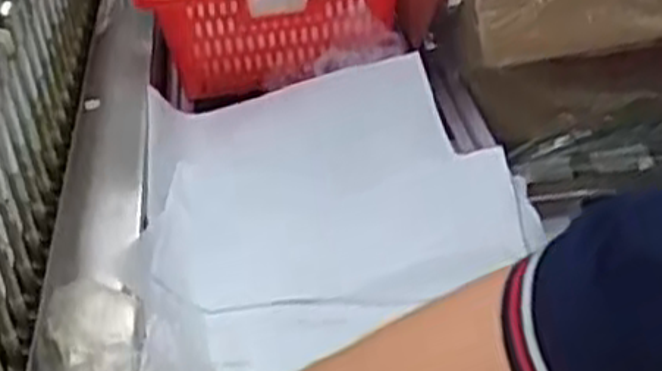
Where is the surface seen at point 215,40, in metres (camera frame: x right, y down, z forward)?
(-0.149, -0.187, 1.321)

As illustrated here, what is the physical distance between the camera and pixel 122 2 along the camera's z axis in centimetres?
132.3

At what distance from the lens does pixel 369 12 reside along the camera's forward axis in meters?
1.29

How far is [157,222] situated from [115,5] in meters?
0.41

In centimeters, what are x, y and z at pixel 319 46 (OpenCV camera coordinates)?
(-1.5, -17.6, 130.7)

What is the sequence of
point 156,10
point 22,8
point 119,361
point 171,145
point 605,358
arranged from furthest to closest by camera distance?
point 156,10, point 171,145, point 22,8, point 119,361, point 605,358

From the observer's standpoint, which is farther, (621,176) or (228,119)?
(621,176)

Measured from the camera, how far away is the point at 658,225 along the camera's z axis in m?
0.32

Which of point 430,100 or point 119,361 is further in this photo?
point 430,100

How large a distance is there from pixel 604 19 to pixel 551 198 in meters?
0.24

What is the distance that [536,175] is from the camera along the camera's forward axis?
4.585 feet

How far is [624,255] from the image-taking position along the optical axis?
1.060ft

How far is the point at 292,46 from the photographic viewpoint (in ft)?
4.42

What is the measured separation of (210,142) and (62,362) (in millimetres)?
390

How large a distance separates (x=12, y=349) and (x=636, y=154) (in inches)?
34.77

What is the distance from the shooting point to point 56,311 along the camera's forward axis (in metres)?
0.82

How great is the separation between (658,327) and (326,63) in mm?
1023

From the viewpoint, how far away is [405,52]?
4.333 feet

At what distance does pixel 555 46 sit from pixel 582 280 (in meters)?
1.03

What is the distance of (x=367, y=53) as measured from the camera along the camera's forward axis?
131.0cm

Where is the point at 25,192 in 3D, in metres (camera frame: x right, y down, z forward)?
(-0.296, 0.008, 0.986)

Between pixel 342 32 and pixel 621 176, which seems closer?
pixel 342 32

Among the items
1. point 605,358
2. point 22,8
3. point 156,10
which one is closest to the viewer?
point 605,358
